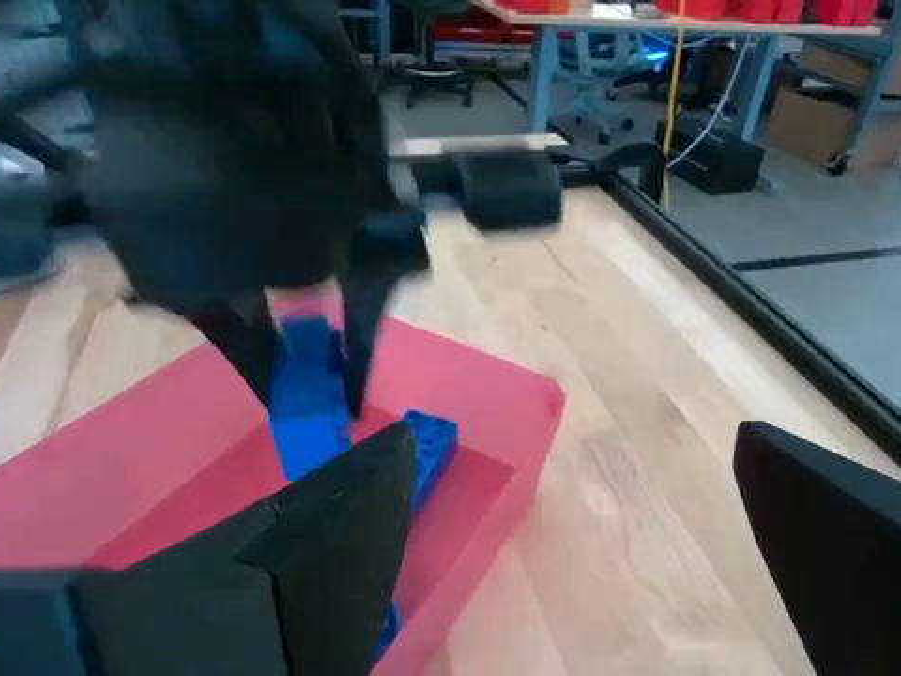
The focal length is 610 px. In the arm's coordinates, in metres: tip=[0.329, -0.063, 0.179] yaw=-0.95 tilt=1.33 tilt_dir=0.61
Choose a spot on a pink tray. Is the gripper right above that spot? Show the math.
Pink tray: at (162, 462)
Spot straight below the gripper: below the image
Offset right in the image ≈ -0.184 m
Offset up in the image ≈ 0.138 m
Image right, in the arm's axes = (cos(yaw), sin(yaw)) = (cos(-0.95), sin(-0.95)) = (0.582, -0.813)
Image up, in the arm's axes = (-sin(yaw), cos(yaw)) = (0.813, 0.582)
Move = offset right * image right + offset up * image up = -0.184 * (0.582, -0.813) + 0.138 * (0.813, 0.582) = (0.005, 0.230) m
New position = tip + move = (0.329, -0.063) + (0.005, 0.230) = (0.334, 0.167) m
Distance to move = sqrt(0.005^2 + 0.230^2) = 0.230 m
Lined up (within 0.02 m)? 0.230 >= 0.02, so no
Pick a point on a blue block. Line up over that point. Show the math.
Blue block: at (308, 406)
Spot straight below the gripper: below the image
Offset right in the image ≈ -0.082 m
Offset up in the image ≈ 0.085 m
Image right, in the arm's axes = (cos(yaw), sin(yaw)) = (cos(-0.95), sin(-0.95)) = (0.582, -0.813)
Image up, in the arm's axes = (-sin(yaw), cos(yaw)) = (0.813, 0.582)
Move = offset right * image right + offset up * image up = -0.082 * (0.582, -0.813) + 0.085 * (0.813, 0.582) = (0.021, 0.116) m
New position = tip + move = (0.329, -0.063) + (0.021, 0.116) = (0.350, 0.053) m
Distance to move = sqrt(0.021^2 + 0.116^2) = 0.118 m
Lined up to begin with (within 0.02 m)? 0.118 >= 0.02, so no
